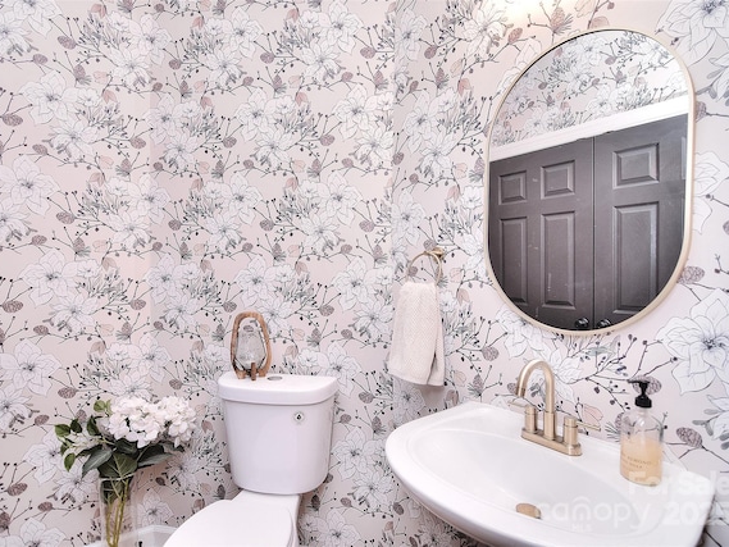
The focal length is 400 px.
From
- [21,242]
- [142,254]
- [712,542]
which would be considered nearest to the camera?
[712,542]

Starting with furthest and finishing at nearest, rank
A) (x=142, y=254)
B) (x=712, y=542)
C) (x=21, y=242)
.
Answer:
(x=142, y=254)
(x=21, y=242)
(x=712, y=542)

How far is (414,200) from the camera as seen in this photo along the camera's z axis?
4.59ft

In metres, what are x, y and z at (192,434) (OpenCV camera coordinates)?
(-0.70, 0.66, 1.58)

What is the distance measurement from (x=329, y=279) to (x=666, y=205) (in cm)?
101

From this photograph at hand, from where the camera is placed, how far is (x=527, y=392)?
107cm

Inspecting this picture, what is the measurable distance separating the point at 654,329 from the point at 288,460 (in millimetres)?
1118

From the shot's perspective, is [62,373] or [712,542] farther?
[62,373]

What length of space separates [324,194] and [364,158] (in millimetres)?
200

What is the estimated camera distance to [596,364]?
94cm

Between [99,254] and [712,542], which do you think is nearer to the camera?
[712,542]

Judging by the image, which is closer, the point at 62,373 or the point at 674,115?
the point at 674,115

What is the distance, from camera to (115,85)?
152 centimetres

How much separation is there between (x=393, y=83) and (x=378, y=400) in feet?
3.87

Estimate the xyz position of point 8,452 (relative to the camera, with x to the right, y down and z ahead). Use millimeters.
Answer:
(-1215, 612, 1307)

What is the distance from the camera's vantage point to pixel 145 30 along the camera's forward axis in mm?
1596

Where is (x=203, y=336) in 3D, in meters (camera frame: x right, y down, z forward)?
(-0.65, 0.25, 1.57)

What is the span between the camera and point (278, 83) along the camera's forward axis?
4.96 ft

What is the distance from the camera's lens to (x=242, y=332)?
1483 millimetres

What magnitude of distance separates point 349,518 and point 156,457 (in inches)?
29.2

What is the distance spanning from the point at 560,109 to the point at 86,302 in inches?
66.3

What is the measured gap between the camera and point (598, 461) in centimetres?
85

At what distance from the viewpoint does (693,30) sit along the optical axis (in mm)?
811
